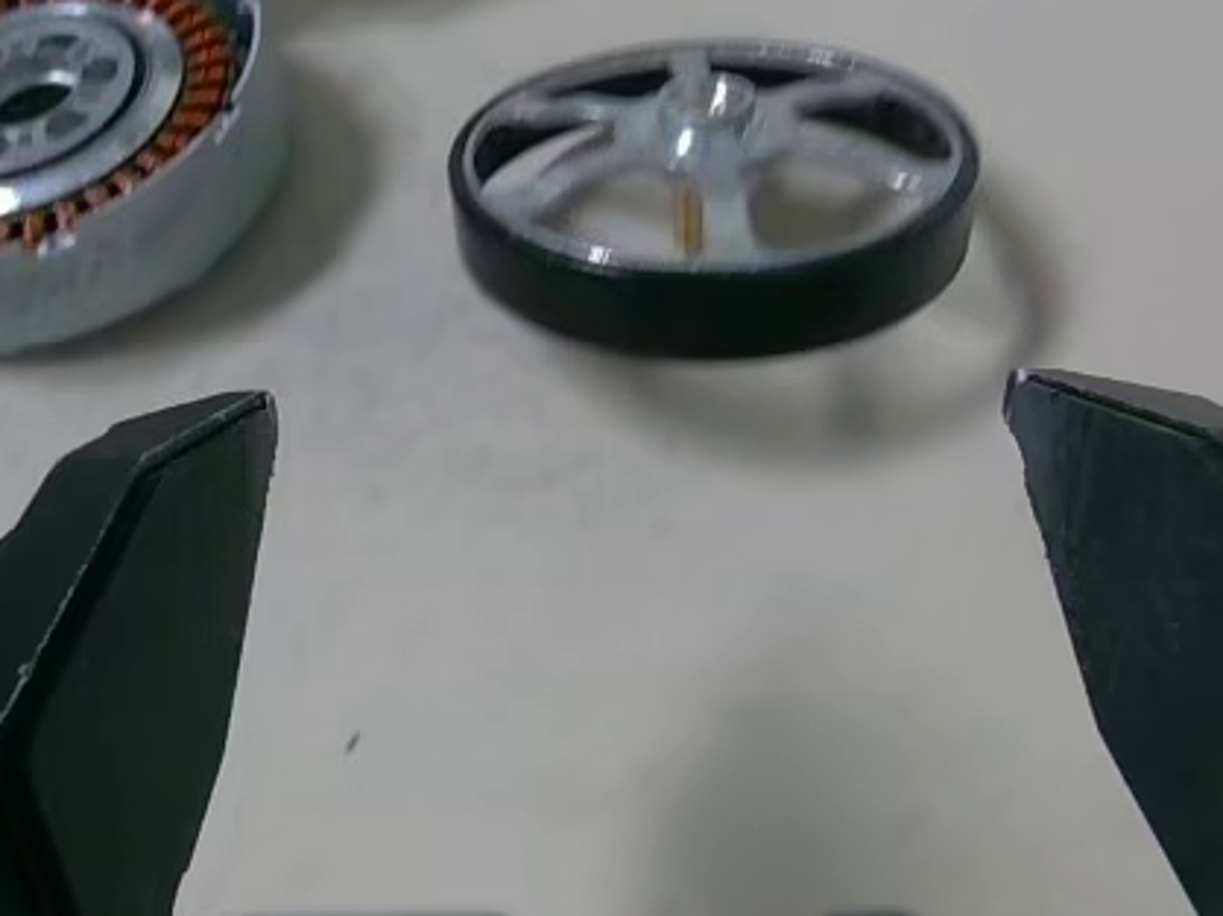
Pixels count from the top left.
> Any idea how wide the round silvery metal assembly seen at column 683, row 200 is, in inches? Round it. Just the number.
3
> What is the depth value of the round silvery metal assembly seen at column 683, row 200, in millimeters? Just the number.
185
